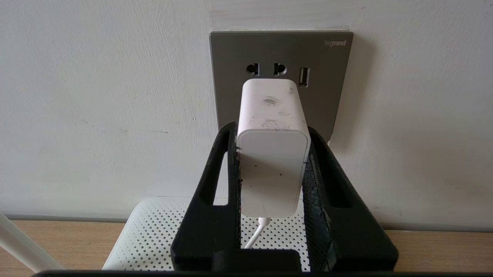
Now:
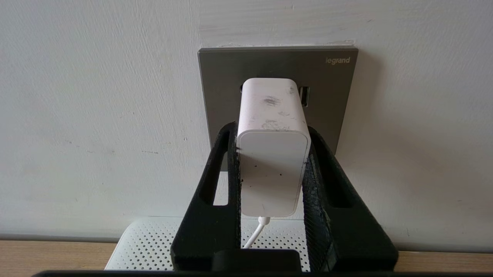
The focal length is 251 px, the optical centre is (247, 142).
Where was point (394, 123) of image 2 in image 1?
[386, 104]
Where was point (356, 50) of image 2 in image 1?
[352, 34]
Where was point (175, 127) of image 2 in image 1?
[184, 108]
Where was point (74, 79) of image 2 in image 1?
[93, 60]
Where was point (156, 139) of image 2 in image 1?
[166, 119]
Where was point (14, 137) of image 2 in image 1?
[33, 117]
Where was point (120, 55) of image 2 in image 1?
[137, 38]
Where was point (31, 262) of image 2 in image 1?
[45, 239]
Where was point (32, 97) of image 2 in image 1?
[52, 78]
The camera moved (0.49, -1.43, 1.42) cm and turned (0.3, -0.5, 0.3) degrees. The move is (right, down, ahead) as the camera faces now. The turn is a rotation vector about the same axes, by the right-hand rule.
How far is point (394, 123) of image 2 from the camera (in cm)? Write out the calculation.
Same point in image 1: (386, 104)
Lens distortion: small
With the camera's turn undone = (386, 104) rotated by (-0.3, 0.5, -0.3) degrees = (389, 104)
Disparity in y = 104 - 123 = -19 px
Pixels from centre = 104 - 142 = -38 px
Depth = (focal length × move down - pixels from centre × move ahead) / disparity = (251 × (-1.43) - (-38) × 1.42) / (-19) = (-358.93 - (-53.96)) / (-19) = -304.97 / (-19) = 16.1 cm
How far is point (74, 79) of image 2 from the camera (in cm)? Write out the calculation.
Same point in image 1: (93, 60)
Lens distortion: small
With the camera's turn undone = (93, 60) rotated by (-0.3, 0.5, -0.3) degrees = (96, 63)
Disparity in x = 96 - 74 = 22 px
Pixels from centre = 96 - 247 = -151 px
Depth = (focal length × move right - pixels from centre × move ahead) / disparity = (251 × 0.49 - (-151) × 1.42) / 22 = (122.99 - (-214.42)) / 22 = 337.41 / 22 = 15.3 cm
